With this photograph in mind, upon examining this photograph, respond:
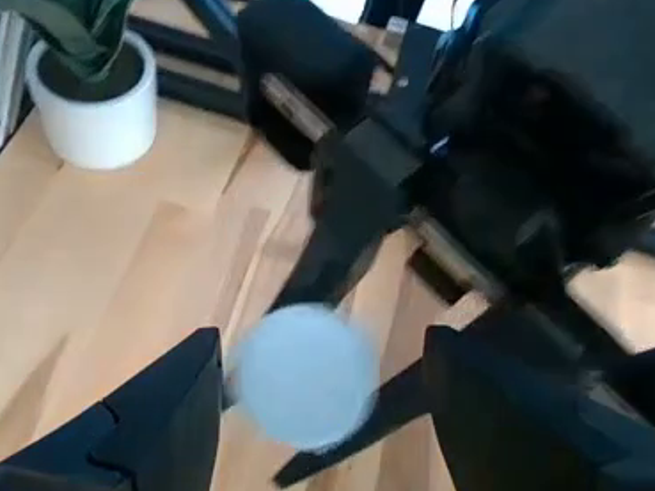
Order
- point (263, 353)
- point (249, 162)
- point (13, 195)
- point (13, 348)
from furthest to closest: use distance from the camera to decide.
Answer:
point (249, 162), point (13, 195), point (13, 348), point (263, 353)

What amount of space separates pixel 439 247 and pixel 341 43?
0.213ft

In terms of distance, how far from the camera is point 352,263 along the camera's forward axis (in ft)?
0.544

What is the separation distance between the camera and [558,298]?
0.538 feet

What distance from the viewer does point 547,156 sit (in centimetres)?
15.5

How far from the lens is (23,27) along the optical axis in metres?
0.437

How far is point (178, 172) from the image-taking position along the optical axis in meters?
0.486

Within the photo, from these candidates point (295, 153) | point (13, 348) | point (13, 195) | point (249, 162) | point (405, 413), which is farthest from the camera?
point (249, 162)

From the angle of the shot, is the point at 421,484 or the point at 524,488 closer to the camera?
the point at 524,488

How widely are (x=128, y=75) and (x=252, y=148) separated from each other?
127 millimetres

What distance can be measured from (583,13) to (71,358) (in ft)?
1.223

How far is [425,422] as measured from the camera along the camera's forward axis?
1.381 ft

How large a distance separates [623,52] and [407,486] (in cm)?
34.1

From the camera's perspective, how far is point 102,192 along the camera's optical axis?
459 mm

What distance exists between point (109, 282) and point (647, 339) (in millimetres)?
441

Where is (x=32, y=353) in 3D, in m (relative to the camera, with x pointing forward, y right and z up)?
(0.381, -0.205, -0.075)

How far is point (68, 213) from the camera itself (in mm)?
443

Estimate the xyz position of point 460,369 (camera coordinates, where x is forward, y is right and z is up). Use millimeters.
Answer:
(91, 20, -19)

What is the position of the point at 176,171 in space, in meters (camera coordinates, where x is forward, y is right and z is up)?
(0.487, -0.130, 0.064)

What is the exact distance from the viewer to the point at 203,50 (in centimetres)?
53.9

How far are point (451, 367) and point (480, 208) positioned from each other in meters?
0.071

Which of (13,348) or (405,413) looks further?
(13,348)
